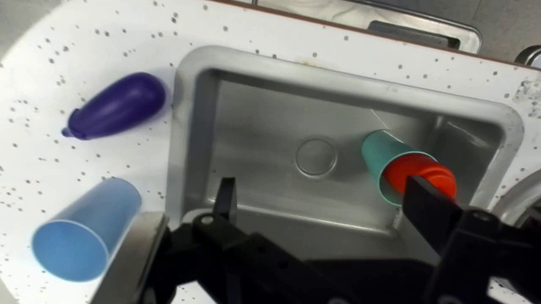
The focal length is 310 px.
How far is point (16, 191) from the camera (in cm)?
25.5
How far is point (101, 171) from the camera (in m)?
0.246
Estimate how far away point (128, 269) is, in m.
0.085
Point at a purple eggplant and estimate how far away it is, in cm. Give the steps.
Position in the image: (130, 100)
Endpoints: (101, 91), (124, 130)
Apparent size = √((124 − 101)² + (130 − 91)²) = 45 px
Physical size ≈ 2.9 cm
Depth = focal length × physical size / apparent size = 310 × 2.9 / 45 = 20.0 cm
